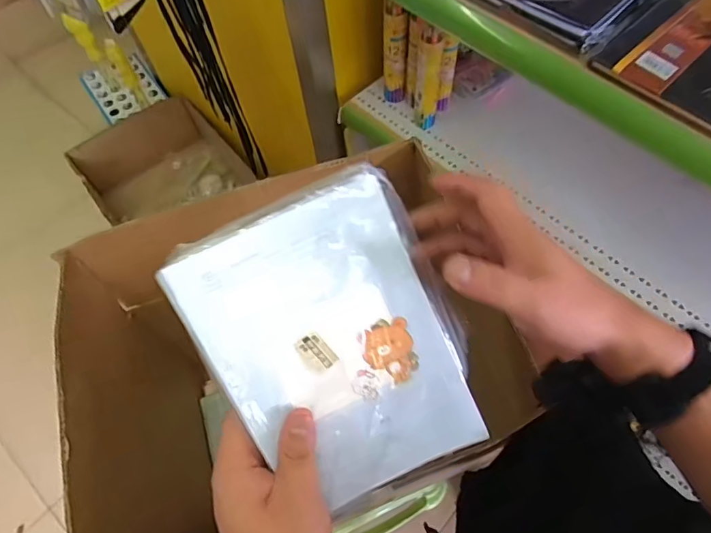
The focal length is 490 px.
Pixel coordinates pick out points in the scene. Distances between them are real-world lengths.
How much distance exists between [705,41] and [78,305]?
2.151 feet

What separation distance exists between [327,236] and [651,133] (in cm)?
32.5

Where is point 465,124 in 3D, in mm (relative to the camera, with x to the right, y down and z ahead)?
(191, -243, 830)

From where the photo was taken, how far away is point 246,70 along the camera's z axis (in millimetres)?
940

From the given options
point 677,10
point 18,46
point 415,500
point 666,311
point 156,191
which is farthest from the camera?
point 18,46

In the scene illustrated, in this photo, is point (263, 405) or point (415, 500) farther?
point (415, 500)

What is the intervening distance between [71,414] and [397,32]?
62.1 cm

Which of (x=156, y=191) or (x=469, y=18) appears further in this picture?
(x=156, y=191)

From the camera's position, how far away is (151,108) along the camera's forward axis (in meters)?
1.27

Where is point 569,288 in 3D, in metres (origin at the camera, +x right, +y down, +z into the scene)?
(0.119, 0.012, 0.262)

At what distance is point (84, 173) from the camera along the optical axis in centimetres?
126.3

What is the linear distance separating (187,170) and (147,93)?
0.744 feet

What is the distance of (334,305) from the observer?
287 millimetres

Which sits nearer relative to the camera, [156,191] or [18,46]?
[156,191]

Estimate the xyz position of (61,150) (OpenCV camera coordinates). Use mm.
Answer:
(-673, -266, 1203)

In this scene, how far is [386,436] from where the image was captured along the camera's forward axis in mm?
301

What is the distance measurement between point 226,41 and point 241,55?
0.04 metres

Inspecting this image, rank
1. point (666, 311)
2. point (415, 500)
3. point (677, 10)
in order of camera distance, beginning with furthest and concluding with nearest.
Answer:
1. point (415, 500)
2. point (666, 311)
3. point (677, 10)

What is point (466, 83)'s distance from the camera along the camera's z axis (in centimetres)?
81.2

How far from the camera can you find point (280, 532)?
0.27 meters

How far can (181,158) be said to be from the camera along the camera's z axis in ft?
4.36

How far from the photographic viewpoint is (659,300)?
63.2 cm

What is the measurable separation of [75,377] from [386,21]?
1.947 feet
